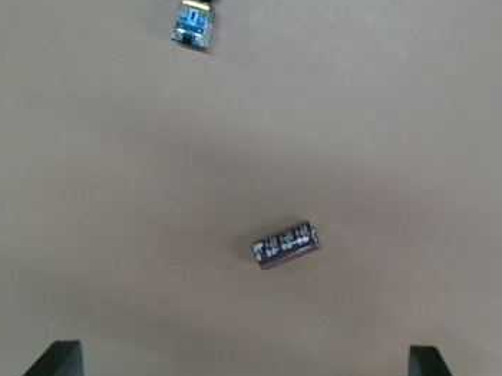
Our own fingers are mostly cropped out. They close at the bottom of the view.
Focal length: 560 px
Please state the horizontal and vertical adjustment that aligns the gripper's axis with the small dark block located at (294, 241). Right: 21 mm, down: 69 mm
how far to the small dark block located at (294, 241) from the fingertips Approx. 389 mm
